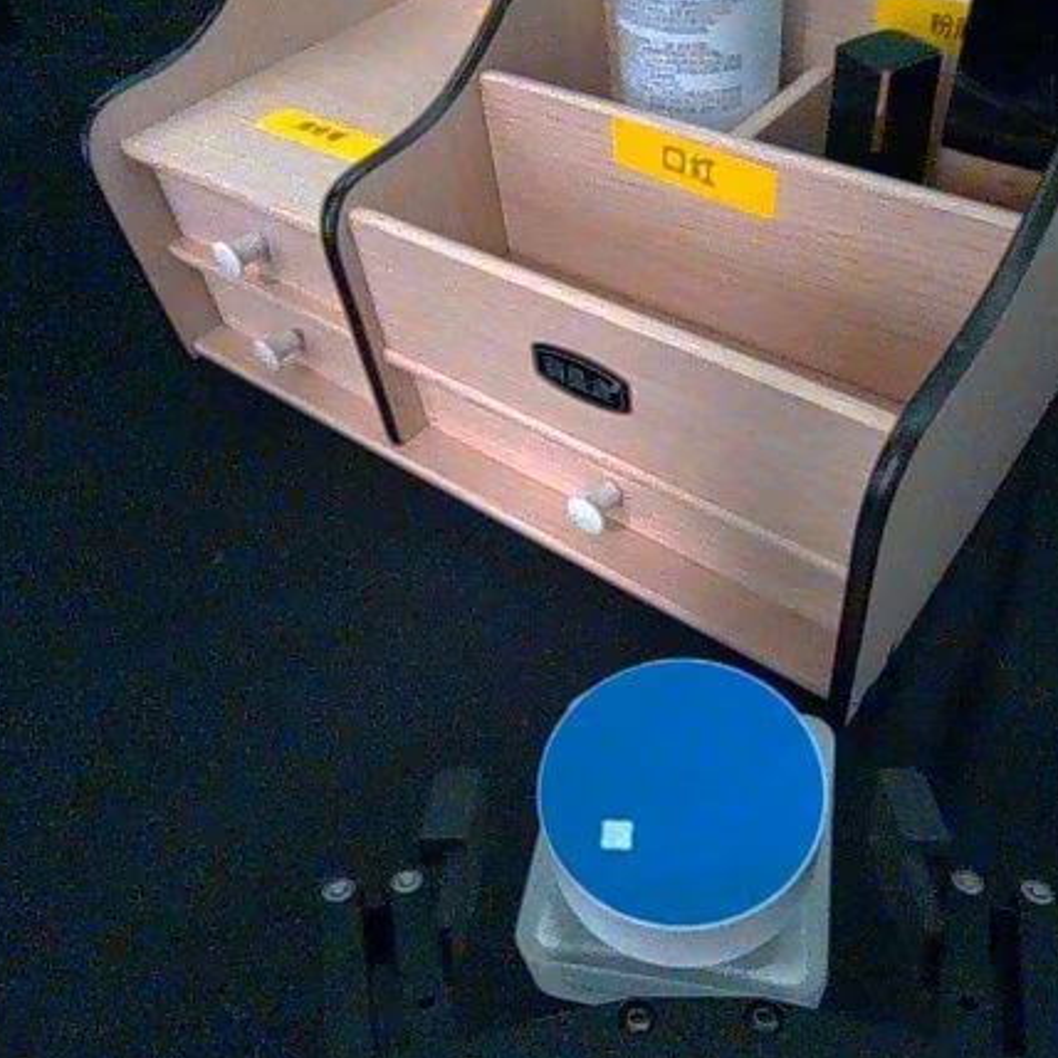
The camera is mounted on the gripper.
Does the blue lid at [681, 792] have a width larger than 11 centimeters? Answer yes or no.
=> No
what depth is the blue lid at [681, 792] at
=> 17.6 centimeters
